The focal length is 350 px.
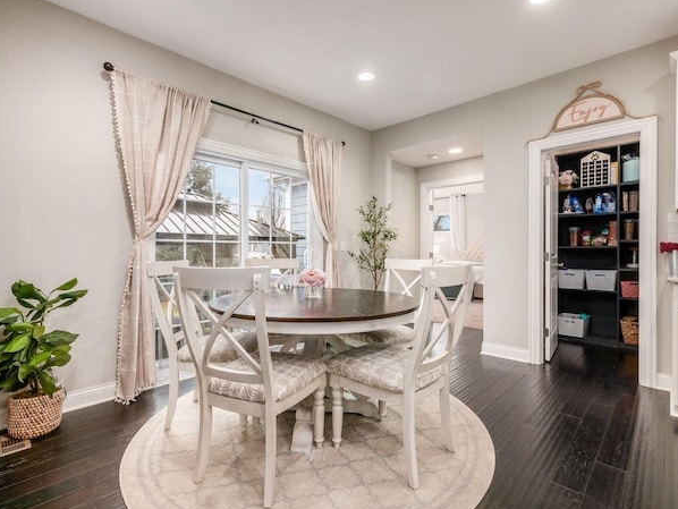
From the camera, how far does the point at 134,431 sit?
6.96 feet

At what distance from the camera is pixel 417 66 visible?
10.3 feet

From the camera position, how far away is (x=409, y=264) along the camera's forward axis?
2834 millimetres

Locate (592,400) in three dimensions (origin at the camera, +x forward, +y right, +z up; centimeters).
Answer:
(261, 186, -107)

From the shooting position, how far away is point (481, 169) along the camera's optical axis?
5.21m

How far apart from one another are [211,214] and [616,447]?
11.0 feet

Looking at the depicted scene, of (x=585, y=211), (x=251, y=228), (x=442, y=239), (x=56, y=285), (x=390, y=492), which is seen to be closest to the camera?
(x=390, y=492)

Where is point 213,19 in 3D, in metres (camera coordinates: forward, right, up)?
(2.49, -0.91, 1.71)

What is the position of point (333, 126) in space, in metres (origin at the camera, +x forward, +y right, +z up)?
(4.39, -0.07, 1.63)

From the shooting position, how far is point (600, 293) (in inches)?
177

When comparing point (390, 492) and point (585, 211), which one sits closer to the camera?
point (390, 492)

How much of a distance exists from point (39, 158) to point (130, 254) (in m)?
0.84

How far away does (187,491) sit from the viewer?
158 cm

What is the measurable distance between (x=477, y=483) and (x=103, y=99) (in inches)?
132

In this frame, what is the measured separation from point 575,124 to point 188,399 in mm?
4024

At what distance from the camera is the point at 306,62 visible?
3086mm

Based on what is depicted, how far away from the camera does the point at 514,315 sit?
361 cm

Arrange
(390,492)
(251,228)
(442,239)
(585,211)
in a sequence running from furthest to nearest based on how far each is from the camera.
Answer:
(442,239), (585,211), (251,228), (390,492)

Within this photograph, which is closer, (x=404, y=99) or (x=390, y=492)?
(x=390, y=492)

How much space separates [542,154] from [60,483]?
14.1 feet

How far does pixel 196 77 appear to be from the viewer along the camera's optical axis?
3050 millimetres

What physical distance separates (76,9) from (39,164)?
1.13 metres

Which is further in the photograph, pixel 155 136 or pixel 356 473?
pixel 155 136
